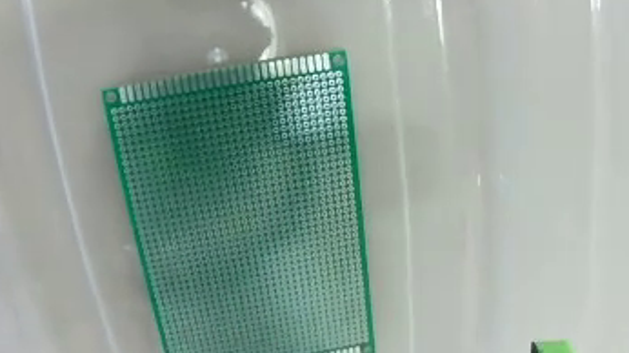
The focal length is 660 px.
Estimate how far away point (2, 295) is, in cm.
22.8
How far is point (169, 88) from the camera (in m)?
0.211
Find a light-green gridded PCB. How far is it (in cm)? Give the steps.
Pixel: (240, 221)
Endpoints: (135, 242), (361, 201)
Span in pixels = √((361 − 135)² + (242 − 201)²) = 230 px
Real span ≈ 8.1 cm
Depth = focal length × real span ÷ span in pixels = 660 × 8.1 ÷ 230 = 23.2 cm
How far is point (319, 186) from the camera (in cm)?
23.0
